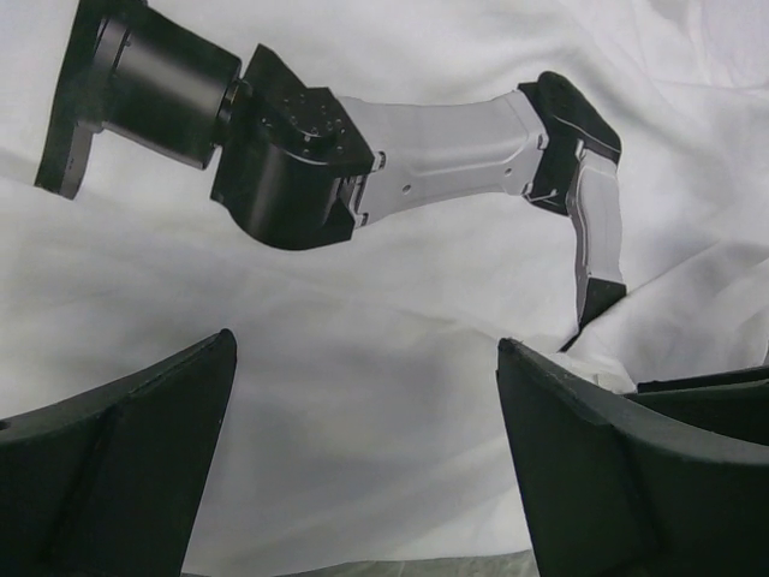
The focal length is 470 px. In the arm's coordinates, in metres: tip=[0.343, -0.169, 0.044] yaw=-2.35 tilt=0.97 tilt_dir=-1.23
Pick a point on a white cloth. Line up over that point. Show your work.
White cloth: at (362, 450)
Where the gripper would land: (324, 335)
Error right in the image ≈ 0.017 m
Error up in the image ≈ -0.047 m
Image right, in the arm's axes = (cos(yaw), sin(yaw)) = (cos(-2.35), sin(-2.35)) = (-0.703, -0.711)
Image up, in the arm's axes = (-sin(yaw), cos(yaw)) = (0.711, -0.703)
Move = error right × image right + error up × image up = 0.017 × (-0.703, -0.711) + (-0.047) × (0.711, -0.703) = (-0.045, 0.021) m
Goal = tip + move = (0.343, -0.169) + (-0.045, 0.021) = (0.298, -0.148) m
Distance to move = √((-0.045)² + 0.021²) = 0.050 m
Lined up before moving (within 0.02 m)? 0.050 ≥ 0.02, so no
